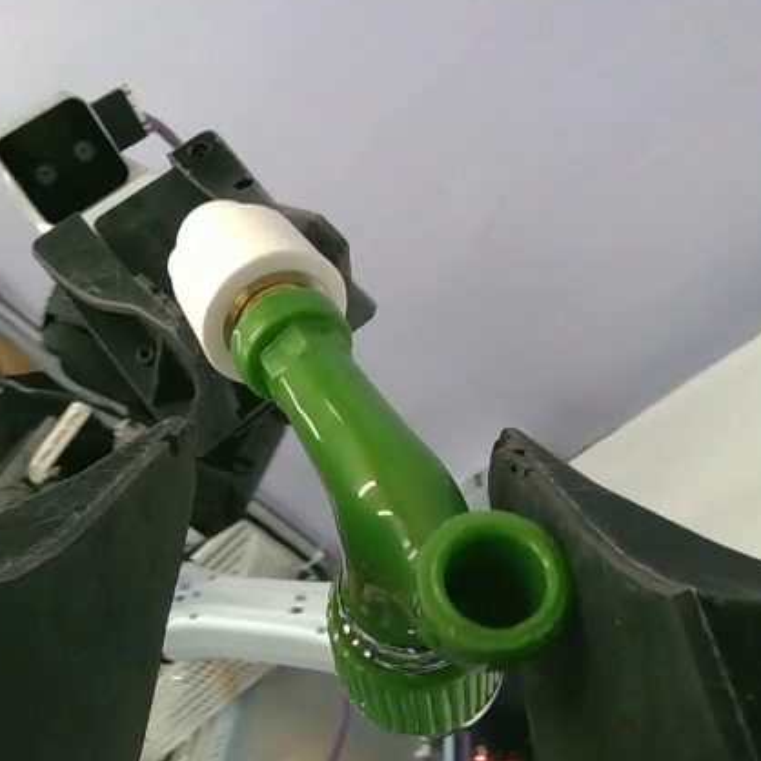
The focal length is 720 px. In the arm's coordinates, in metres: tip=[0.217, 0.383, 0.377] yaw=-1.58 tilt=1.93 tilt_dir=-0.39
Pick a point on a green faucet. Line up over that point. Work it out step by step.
Green faucet: pixel (448, 592)
Spot straight below the gripper: below the picture
Error right in the picture ~ 0.016 m
Error up in the picture ~ -0.057 m (measured in the arm's xy plane; from this camera angle, the point appears above the landing spot)
Picture right, in the arm's axes = (cos(yaw), sin(yaw)) = (cos(-1.58), sin(-1.58)) = (-0.009, -1.000)
Picture up, in the arm's axes = (-sin(yaw), cos(yaw)) = (1.000, -0.009)
Move = error right * picture right + error up * picture up = 0.016 * (-0.009, -1.000) + (-0.057) * (1.000, -0.009) = (-0.057, -0.015) m
Goal = tip + move = (0.217, 0.383) + (-0.057, -0.015) = (0.160, 0.368) m
Distance to move = sqrt((-0.057)**2 + (-0.015)**2) = 0.059 m
Already lined up (within 0.02 m)? 0.059 >= 0.02, so no
